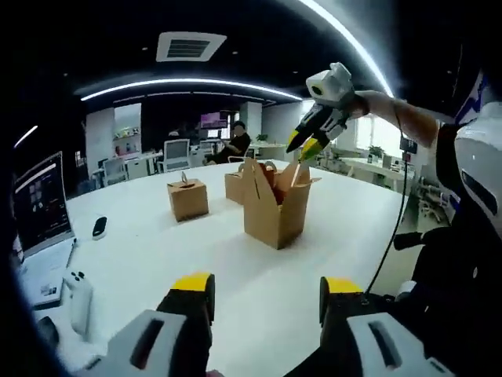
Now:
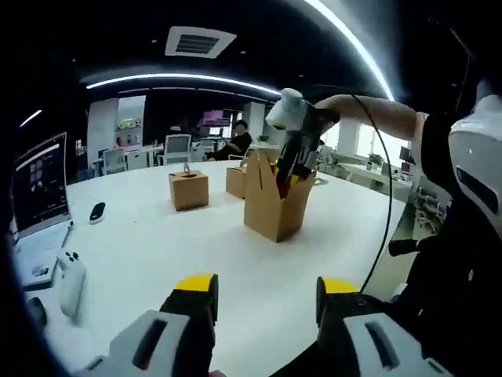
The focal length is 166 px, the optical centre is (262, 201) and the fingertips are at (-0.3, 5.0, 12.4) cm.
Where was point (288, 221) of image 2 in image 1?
[288, 226]
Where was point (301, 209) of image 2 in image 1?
[301, 211]
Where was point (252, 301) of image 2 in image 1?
[255, 310]
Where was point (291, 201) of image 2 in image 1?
[289, 207]
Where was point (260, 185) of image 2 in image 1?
[257, 193]
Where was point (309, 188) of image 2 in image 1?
[307, 192]
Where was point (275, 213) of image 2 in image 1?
[275, 220]
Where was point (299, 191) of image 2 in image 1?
[297, 196]
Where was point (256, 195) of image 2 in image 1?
[254, 203]
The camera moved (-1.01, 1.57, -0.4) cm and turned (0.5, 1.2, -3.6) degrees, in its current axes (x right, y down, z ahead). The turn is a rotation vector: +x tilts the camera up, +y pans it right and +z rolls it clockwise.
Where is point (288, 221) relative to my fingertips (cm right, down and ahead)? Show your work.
Match in image 1: (288, 226)
Lens distortion: small
Without the rotation = (288, 226) rotated by (-0.5, -1.2, 3.6) degrees = (283, 229)
Parallax in y = 229 - 221 = 8 px, too small to triangulate
Estimated depth ~ 32.0 cm
Right of the camera = (x - centre x) * depth / focal length = (288 - 262) * 32.0 / 166 = 5.0 cm
Down from the camera = (y - centre y) * depth / focal length = (221 - 201) * 32.0 / 166 = 3.9 cm
Offset = (right, down, depth) - fingertips = (5.0, 3.9, 32.0) - (-0.3, 5.0, 12.4) = (5.3, -1.1, 19.6) cm
Between the fingers? no
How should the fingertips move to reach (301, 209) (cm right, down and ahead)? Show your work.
Match in image 1: (301, 211)
Lens distortion: small
Without the rotation = (301, 211) rotated by (-0.5, -1.2, 3.6) degrees = (297, 215)
Parallax in y = 215 - 209 = 6 px, too small to triangulate
Estimated depth ~ 34.7 cm
Right of the camera ~ 8.3 cm
Down from the camera ~ 1.7 cm
Offset = (right, down, depth) - fingertips = (8.3, 1.7, 34.7) - (-0.3, 5.0, 12.4) = (8.6, -3.3, 22.3) cm
Between the fingers? no
